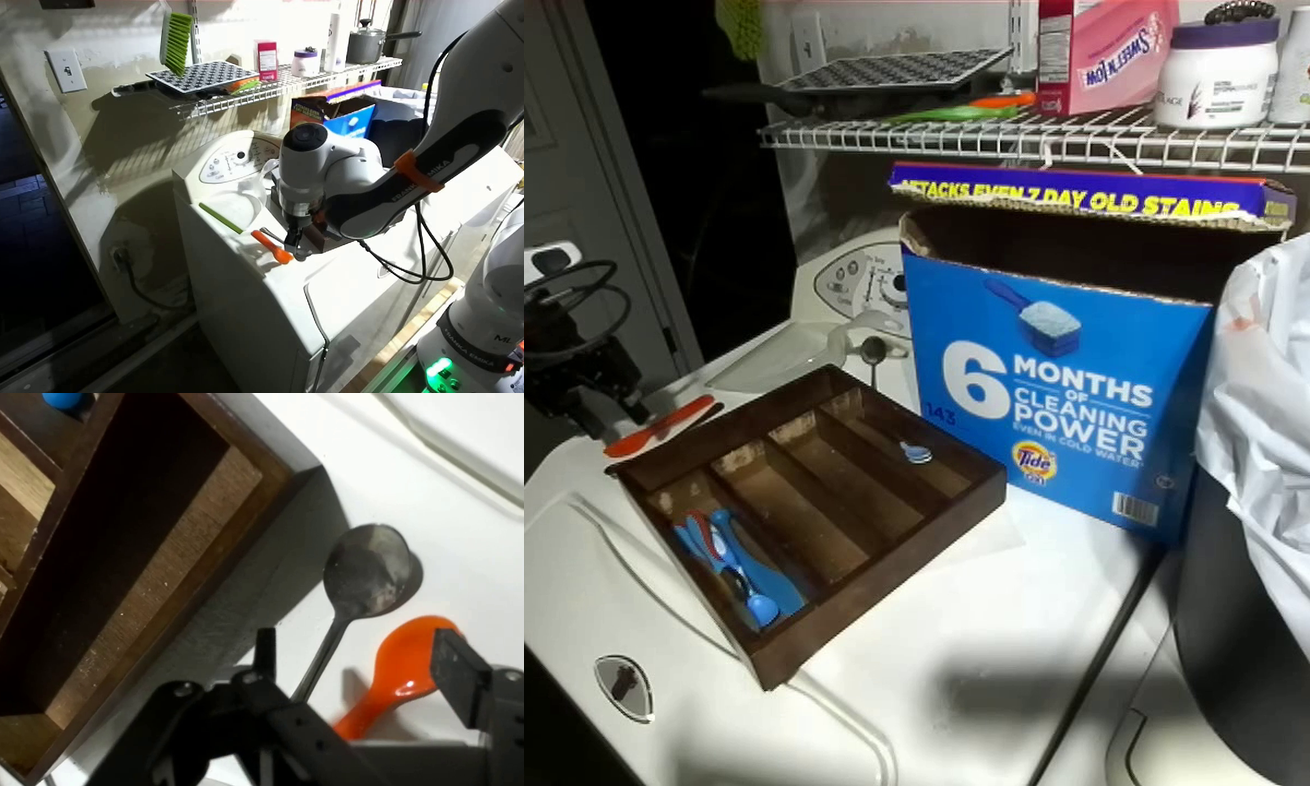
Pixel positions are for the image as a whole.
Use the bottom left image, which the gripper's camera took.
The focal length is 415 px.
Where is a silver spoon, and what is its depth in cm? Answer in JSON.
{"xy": [365, 571], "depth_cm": 20.1}
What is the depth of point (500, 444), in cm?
17.0
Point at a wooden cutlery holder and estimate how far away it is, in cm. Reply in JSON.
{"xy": [176, 557], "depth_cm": 23.0}
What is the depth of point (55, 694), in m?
0.308
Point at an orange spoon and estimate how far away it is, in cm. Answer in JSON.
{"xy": [408, 659], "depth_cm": 20.6}
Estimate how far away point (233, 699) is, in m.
0.116
